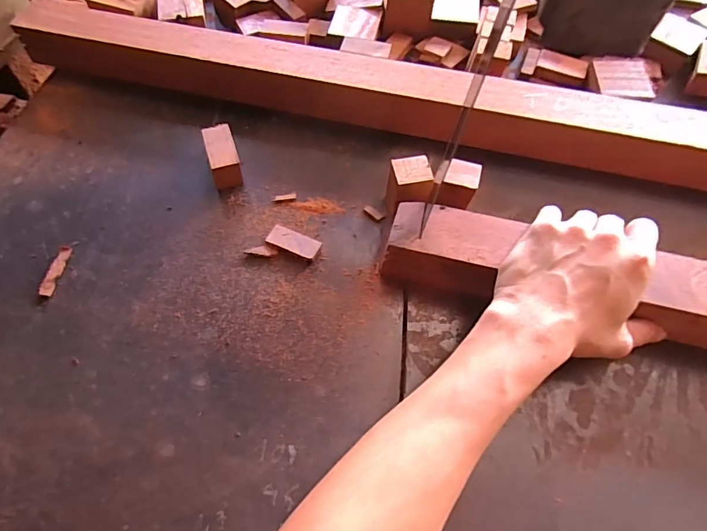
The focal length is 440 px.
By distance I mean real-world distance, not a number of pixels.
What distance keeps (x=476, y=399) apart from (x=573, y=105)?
314 mm

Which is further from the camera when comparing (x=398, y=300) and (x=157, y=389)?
(x=398, y=300)

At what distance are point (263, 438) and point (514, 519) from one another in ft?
0.600

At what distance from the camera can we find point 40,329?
0.346 metres

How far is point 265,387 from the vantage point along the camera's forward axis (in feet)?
1.128

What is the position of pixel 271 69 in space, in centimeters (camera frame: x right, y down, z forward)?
(-8.7, -20.0, 45.1)

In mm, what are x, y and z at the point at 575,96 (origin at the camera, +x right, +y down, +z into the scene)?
(208, -161, 455)

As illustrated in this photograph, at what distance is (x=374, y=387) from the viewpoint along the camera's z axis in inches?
13.89

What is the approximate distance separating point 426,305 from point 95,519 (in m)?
0.299

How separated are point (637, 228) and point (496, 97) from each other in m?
0.180

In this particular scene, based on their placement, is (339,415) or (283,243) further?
(283,243)

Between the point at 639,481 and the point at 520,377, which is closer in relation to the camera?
the point at 520,377

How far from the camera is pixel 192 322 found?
1.200 ft

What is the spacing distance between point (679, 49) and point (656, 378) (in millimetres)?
383

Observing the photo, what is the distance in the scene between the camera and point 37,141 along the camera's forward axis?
1.468 feet

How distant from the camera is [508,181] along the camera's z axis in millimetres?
466

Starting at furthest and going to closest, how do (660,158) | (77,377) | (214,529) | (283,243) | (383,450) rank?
(660,158)
(283,243)
(77,377)
(214,529)
(383,450)

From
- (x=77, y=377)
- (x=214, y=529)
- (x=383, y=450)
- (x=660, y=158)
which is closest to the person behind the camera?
(x=383, y=450)

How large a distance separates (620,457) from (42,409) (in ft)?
1.423

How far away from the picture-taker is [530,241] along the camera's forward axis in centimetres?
35.1

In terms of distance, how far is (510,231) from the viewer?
37.6 centimetres

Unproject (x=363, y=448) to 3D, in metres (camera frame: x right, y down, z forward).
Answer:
(0.004, 0.111, 0.270)

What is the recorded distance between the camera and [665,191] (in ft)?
1.525
